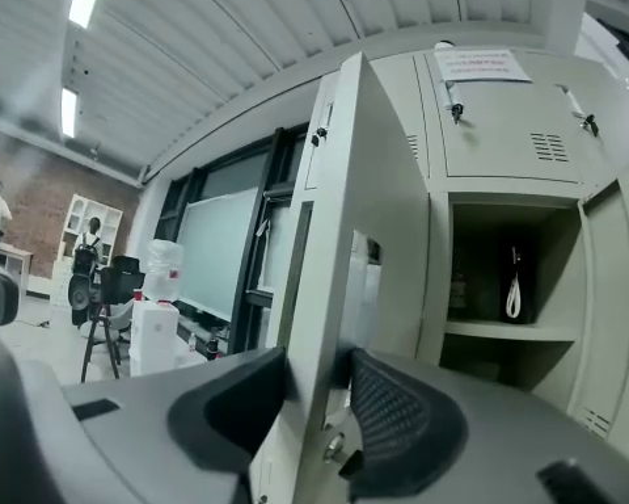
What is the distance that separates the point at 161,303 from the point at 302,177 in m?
1.489

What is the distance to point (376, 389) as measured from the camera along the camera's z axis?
0.229 ft

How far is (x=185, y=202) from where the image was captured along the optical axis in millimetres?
2627

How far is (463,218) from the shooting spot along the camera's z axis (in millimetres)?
345

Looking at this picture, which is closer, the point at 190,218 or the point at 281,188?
the point at 281,188

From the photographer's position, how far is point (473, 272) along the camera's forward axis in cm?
49.1

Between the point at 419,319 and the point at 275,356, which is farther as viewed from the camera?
the point at 419,319

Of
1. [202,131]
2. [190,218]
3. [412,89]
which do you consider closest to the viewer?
[412,89]

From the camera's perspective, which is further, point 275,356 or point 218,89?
point 218,89

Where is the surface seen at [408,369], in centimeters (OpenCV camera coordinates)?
(3.7, 4.7, 6.8)

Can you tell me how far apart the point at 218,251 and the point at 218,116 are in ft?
5.038

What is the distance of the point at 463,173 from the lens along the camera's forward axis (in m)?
0.275

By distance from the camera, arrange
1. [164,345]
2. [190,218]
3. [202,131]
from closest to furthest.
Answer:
[164,345], [202,131], [190,218]

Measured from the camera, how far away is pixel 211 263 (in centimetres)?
193.2

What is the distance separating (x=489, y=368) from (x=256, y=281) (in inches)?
58.03

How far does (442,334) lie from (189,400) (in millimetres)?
315

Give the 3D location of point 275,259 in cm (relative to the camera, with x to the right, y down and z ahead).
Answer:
(-29.5, 5.5, 149.6)

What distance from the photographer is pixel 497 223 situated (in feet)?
1.086

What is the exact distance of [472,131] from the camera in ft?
0.904

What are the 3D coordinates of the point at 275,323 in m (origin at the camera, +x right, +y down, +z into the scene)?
(-0.081, 0.148, 0.395)

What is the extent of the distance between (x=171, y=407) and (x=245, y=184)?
7.345 feet

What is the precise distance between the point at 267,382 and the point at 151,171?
4.632 meters

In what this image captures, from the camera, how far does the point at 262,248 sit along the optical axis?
154.9 cm
